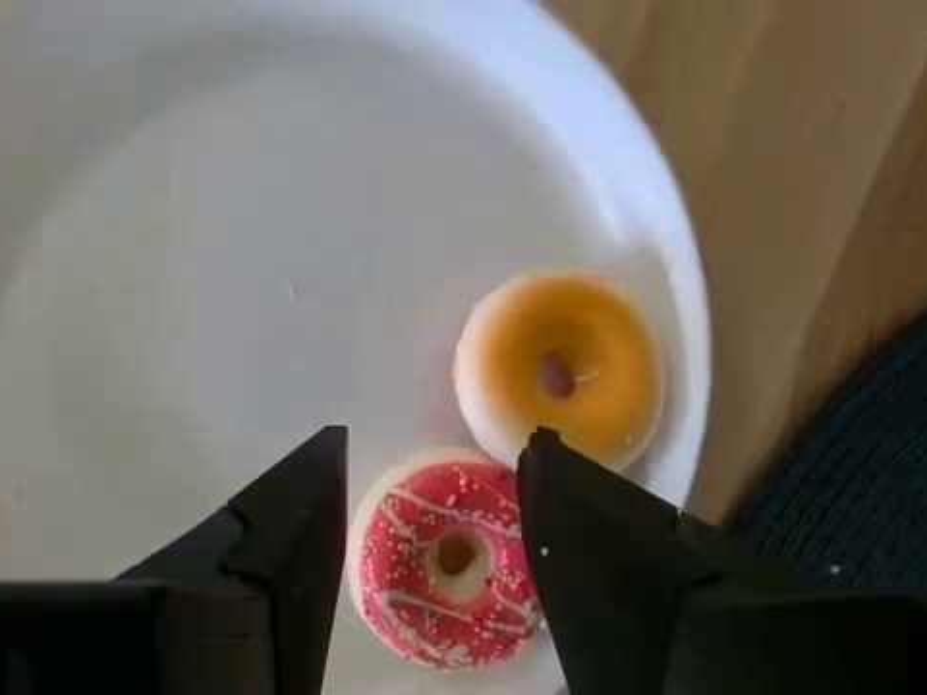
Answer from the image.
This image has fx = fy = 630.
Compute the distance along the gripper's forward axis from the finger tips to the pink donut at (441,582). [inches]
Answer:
Approximately 0.9 inches.
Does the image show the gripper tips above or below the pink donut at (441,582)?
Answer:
Above.
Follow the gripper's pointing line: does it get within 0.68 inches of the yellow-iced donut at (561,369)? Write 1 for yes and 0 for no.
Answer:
0
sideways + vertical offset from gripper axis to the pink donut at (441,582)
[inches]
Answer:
0.1 inches to the right, 1.8 inches down.
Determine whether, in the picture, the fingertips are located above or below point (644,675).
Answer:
Above.
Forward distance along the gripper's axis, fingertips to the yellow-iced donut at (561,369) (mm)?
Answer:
Approximately 43 millimeters.
